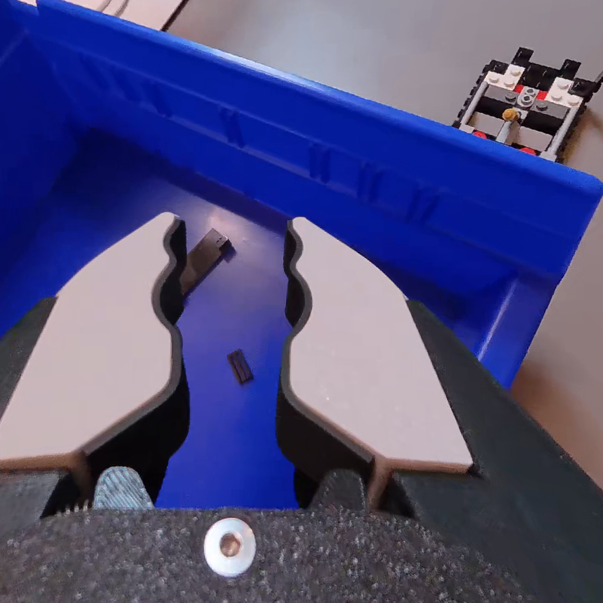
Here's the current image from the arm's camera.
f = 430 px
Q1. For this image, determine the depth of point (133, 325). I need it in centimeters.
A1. Point (133, 325) is at a depth of 8.1 cm.

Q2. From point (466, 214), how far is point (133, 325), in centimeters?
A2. Straight-line distance, point (466, 214) to point (133, 325): 13.4 cm.

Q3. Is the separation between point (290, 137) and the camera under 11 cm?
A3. No

